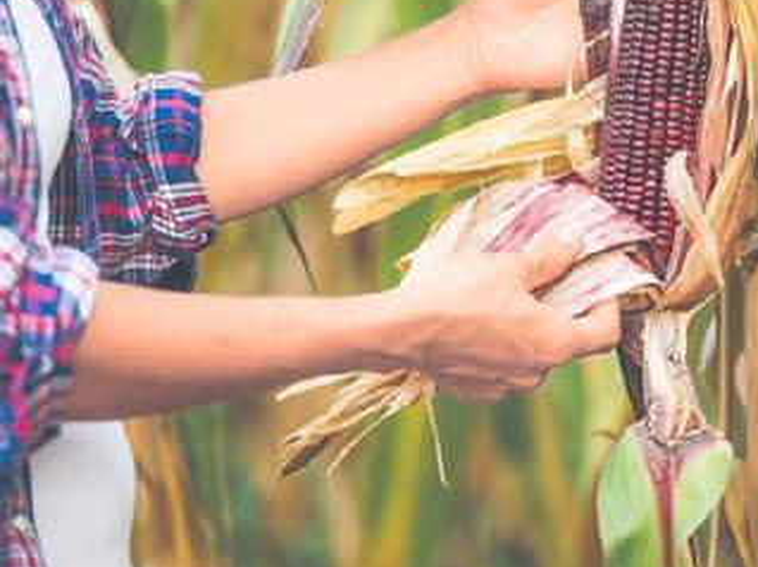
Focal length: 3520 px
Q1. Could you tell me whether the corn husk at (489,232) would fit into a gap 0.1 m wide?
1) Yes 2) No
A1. 1

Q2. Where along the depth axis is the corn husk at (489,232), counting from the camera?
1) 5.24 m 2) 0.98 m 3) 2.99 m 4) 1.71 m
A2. 4

